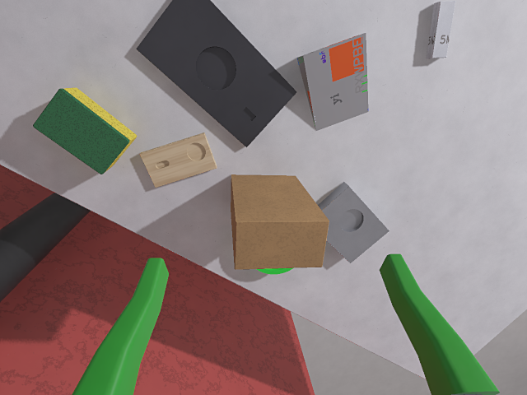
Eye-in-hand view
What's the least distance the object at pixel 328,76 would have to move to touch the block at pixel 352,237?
8.7 centimetres

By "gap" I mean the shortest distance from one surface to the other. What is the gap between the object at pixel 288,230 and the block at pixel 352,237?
2.4 centimetres

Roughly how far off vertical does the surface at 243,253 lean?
90 deg

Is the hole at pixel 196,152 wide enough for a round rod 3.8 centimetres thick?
nope

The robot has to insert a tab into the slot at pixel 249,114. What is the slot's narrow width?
0.8 centimetres

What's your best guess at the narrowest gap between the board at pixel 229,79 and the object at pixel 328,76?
1.3 centimetres

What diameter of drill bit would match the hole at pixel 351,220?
3.8 centimetres

